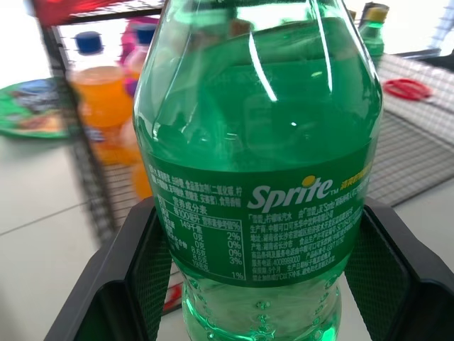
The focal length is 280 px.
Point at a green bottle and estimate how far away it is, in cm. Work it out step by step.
Pixel: (264, 241)
Edges: (147, 170), (369, 170)
Size in pixels = 369 − 147 = 222 px
True size ≈ 4.9 cm
Depth = focal length × true size ÷ size in pixels = 280 × 4.9 ÷ 222 = 6.2 cm
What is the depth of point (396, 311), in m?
0.062
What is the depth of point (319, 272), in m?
0.066
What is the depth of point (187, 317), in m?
0.093
